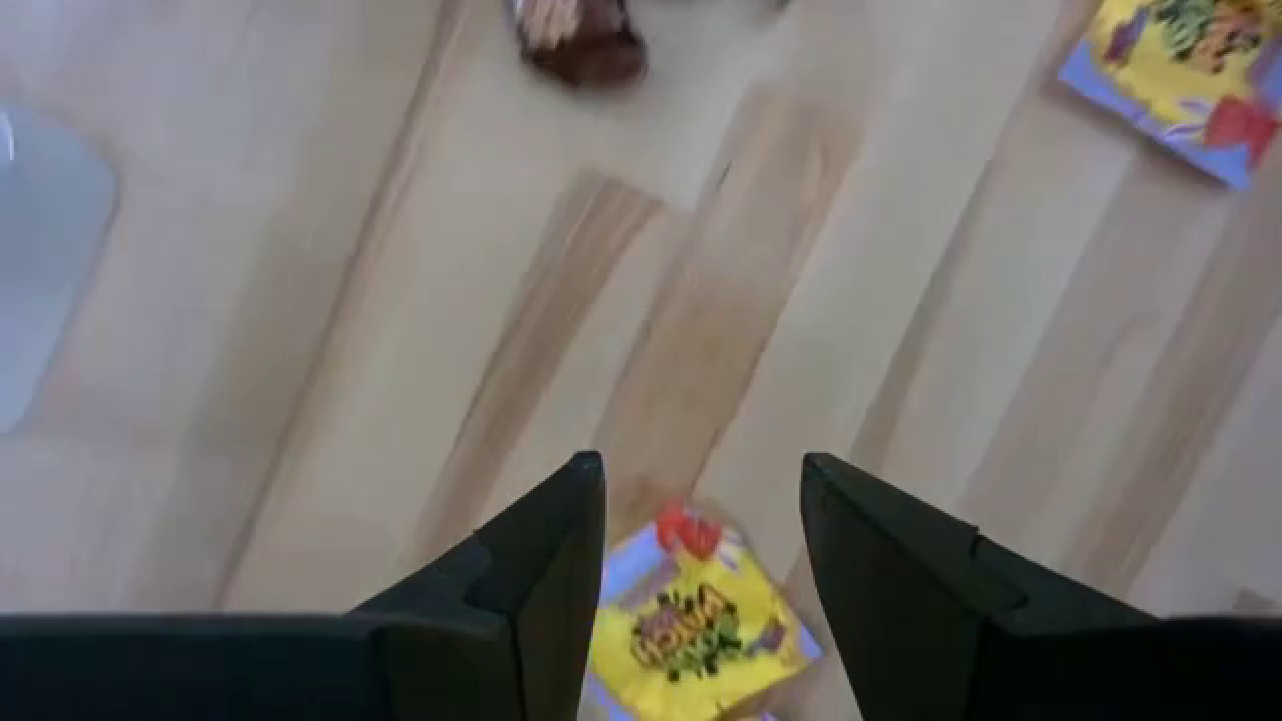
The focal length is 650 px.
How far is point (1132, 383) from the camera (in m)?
0.236
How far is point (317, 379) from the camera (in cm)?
22.5
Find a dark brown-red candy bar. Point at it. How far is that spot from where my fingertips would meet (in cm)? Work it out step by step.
Where the fingertips would meet: pixel (706, 479), depth ≈ 11.0 cm
Dark brown-red candy bar: pixel (581, 43), depth ≈ 19.6 cm
Ahead = object depth - fingertip depth = 19.6 - 11.0 = 8.6 cm
Right of the fingertips ≈ -3.0 cm
Down from the fingertips ≈ -11.7 cm
Straight-line distance = sqrt(ahead^2 + right^2 + down^2) = sqrt(8.6^2 + (-3.0)^2 + (-11.7)^2) = 14.8 cm
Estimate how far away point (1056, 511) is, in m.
0.242
